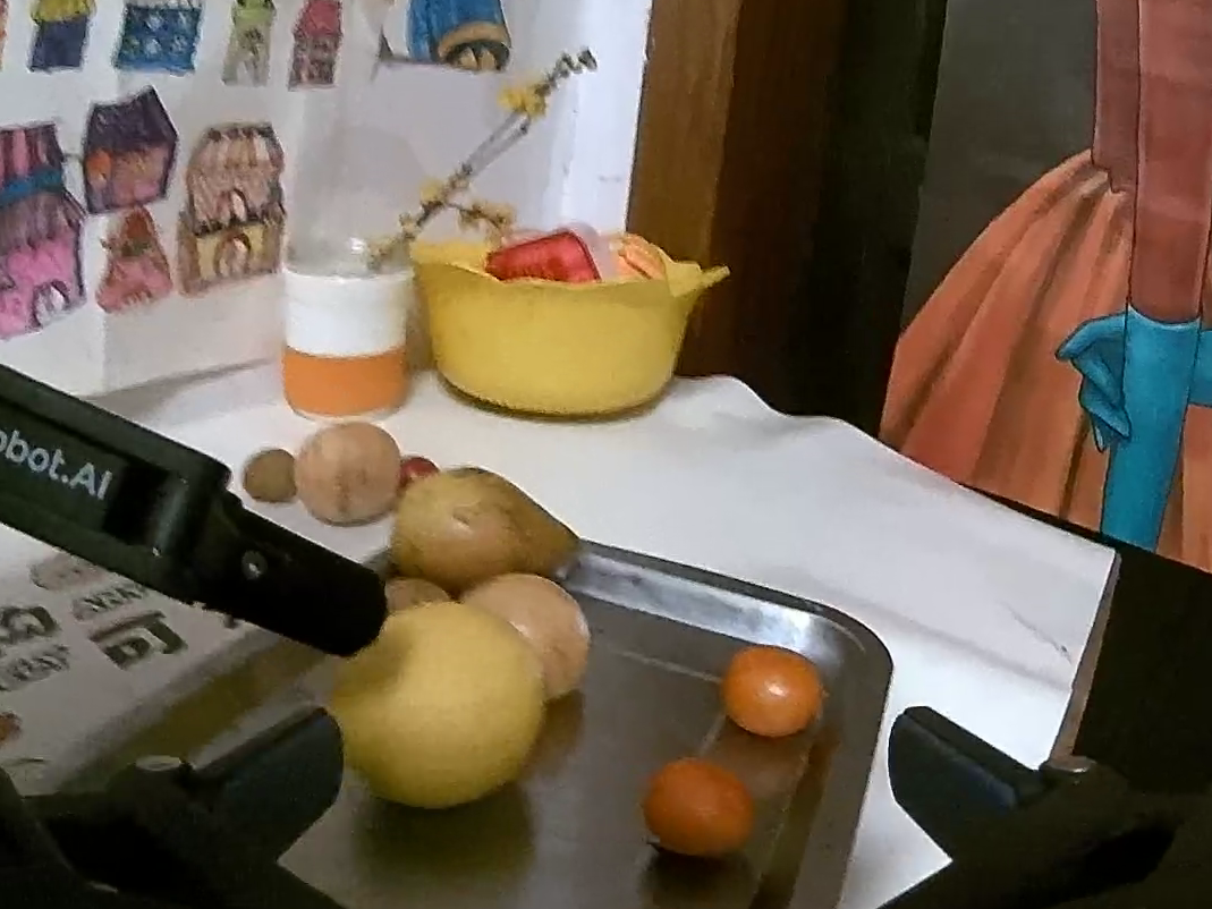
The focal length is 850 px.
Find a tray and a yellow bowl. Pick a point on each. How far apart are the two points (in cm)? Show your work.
Tray: at (545, 861), depth ≈ 21.4 cm
Yellow bowl: at (520, 345), depth ≈ 50.7 cm
Gap in the image plane ≈ 19.9 cm
Depth gap = 50.7 - 21.4 = 29.3 cm
Distance = √(gap in the image plane² + depth gap²) = √(19.9² + 29.3²) = 35.4 cm
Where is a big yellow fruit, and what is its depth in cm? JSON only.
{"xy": [438, 708], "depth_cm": 21.1}
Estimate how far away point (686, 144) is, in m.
0.621
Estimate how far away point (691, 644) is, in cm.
32.5
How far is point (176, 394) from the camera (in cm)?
47.0
